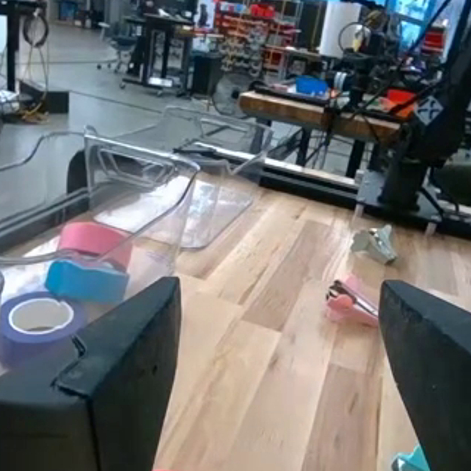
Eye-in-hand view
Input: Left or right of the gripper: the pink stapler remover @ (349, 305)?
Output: Right.
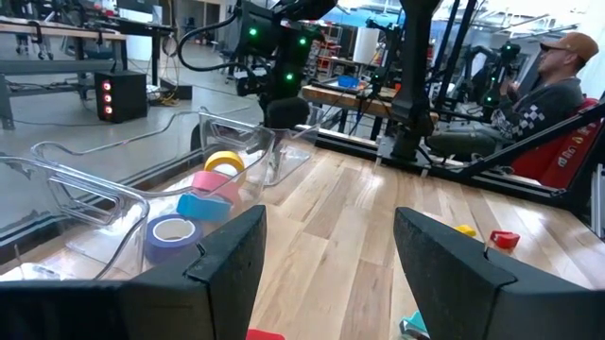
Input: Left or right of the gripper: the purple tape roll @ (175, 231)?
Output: Left.
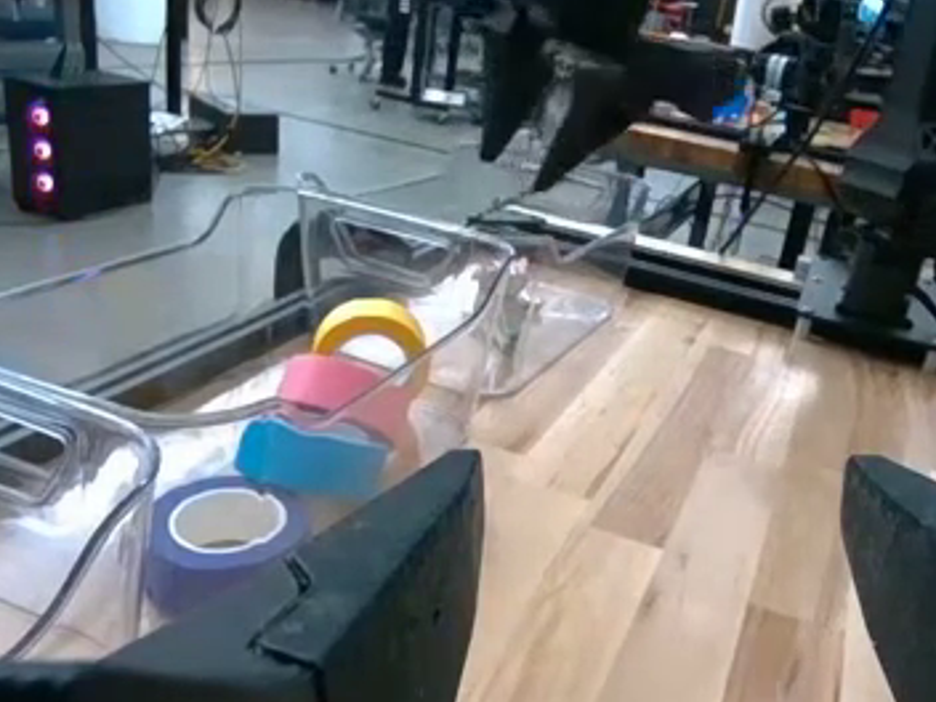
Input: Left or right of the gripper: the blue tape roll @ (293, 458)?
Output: Left.
